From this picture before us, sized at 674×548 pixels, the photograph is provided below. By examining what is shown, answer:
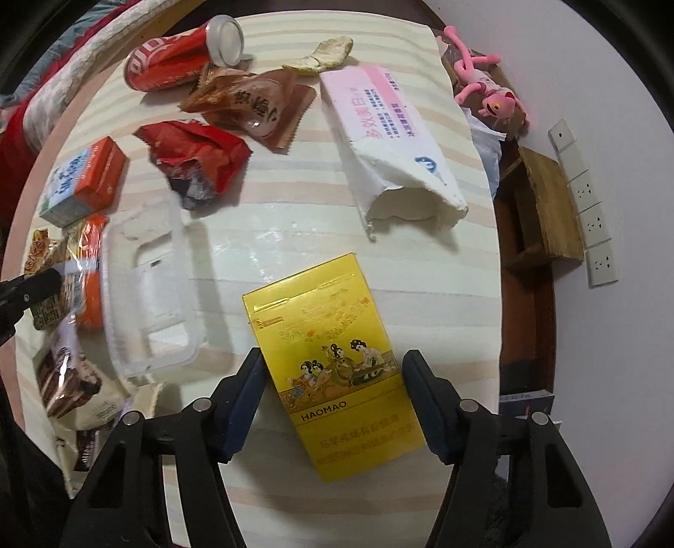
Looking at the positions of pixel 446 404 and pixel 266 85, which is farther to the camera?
pixel 266 85

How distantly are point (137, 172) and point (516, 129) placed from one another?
889 millimetres

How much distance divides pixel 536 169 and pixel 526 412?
0.567 metres

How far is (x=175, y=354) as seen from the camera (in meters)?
0.110

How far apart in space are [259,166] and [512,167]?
0.640m

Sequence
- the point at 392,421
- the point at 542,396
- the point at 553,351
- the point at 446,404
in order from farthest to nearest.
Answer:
1. the point at 553,351
2. the point at 542,396
3. the point at 392,421
4. the point at 446,404

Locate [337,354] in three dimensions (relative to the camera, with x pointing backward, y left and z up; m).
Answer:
(-0.106, -0.001, -0.028)

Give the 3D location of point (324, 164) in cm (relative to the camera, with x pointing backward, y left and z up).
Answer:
(-14.2, 0.6, 7.3)

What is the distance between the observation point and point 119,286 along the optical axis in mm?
125

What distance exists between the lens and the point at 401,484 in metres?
0.111

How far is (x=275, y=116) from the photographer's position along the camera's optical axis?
13.1 centimetres

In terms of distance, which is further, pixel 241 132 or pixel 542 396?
pixel 542 396

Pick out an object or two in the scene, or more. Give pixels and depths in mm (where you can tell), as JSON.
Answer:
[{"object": "torn pink-and-white paper box", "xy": [388, 147], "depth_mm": 107}, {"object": "clear plastic tray", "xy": [147, 287]}, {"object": "yellow cigarette box", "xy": [332, 358], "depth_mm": 106}, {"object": "carton", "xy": [84, 181]}, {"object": "pink plush toy", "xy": [484, 84]}, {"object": "brown wrapper", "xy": [252, 100], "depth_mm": 121}]

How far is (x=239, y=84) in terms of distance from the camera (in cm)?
11.6

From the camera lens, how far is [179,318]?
12.4 cm

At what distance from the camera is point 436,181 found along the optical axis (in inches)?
4.11

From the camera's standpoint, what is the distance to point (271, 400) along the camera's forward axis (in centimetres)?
11.8
